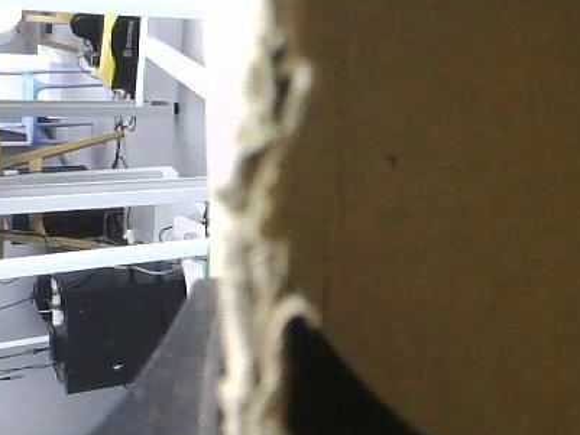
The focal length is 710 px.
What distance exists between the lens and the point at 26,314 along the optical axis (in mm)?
2771

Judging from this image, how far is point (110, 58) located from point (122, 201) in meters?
1.469

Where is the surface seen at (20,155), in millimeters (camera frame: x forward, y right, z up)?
(3423, -1319, 301)

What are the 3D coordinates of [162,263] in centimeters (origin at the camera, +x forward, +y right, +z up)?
(250.3, -44.4, -16.2)

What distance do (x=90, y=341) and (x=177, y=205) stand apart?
24.52 inches

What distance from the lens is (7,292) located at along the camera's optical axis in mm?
2712

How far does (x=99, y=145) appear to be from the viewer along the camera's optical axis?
3.742 metres

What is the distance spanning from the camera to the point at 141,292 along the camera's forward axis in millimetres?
2400

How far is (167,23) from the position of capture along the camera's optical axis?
3.096 m

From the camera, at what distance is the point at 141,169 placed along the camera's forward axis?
2951 mm

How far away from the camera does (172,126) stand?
319.9 centimetres

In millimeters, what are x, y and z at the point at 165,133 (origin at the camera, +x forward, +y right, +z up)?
(3283, -579, 389)

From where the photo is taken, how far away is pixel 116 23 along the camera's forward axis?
10.912 ft

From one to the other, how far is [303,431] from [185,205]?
2.609 metres

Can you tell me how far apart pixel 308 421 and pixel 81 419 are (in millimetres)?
3093

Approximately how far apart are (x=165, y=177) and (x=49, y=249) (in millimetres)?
877

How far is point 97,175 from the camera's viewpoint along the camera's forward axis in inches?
98.63
